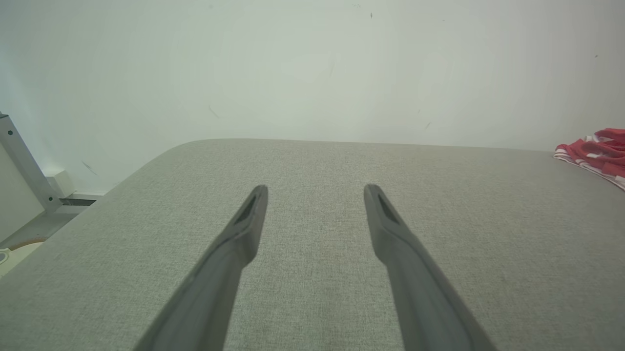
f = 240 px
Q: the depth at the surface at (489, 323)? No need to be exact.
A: Maybe 185 mm.
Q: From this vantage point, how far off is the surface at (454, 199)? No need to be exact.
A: The camera is 304 mm from the surface at (454, 199).
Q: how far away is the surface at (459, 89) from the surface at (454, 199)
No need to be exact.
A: approx 434 mm
